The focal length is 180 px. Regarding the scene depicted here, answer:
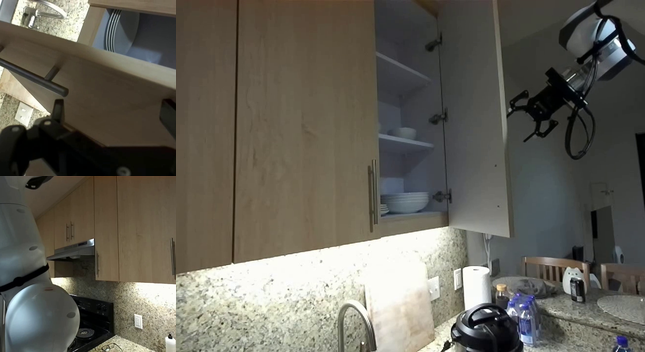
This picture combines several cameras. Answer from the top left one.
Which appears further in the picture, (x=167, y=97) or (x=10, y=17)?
(x=10, y=17)

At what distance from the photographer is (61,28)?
0.997 m

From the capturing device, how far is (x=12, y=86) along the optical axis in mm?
1040

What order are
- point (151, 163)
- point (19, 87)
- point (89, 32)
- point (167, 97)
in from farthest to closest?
point (19, 87)
point (89, 32)
point (167, 97)
point (151, 163)

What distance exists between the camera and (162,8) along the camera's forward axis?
497 mm

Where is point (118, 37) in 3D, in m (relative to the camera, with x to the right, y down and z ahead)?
(0.110, -0.185, 0.661)

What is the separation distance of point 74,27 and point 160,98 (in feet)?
2.886

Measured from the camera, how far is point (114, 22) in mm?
610

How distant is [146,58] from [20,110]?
759 mm

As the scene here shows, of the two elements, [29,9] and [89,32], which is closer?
[89,32]

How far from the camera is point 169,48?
0.746 meters

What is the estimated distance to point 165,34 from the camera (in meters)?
0.754

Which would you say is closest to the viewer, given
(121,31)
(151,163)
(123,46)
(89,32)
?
(151,163)

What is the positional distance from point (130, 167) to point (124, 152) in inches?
0.78

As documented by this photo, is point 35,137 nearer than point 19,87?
Yes

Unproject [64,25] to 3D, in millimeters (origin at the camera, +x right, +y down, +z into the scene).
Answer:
(-132, -346, 992)

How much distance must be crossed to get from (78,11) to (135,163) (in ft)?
3.233

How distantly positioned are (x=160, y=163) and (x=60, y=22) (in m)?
1.021

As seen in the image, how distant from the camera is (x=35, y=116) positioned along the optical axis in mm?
1012

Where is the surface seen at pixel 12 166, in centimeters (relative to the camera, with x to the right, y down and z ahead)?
(-3.4, 3.5, 7.9)

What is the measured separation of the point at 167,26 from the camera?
75.3 cm

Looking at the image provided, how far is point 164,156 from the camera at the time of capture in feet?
0.298

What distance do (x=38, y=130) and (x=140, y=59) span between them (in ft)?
2.432
